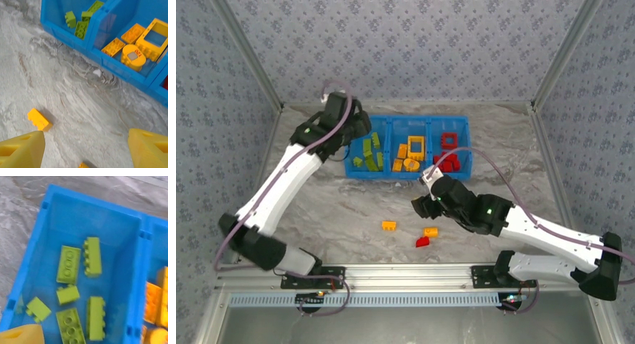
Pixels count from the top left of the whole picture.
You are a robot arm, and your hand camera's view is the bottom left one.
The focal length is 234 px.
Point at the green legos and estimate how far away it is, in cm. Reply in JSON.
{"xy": [71, 330], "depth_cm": 34.9}
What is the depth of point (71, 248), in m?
0.401
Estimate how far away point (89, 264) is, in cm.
38.2
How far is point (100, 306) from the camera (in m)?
0.361
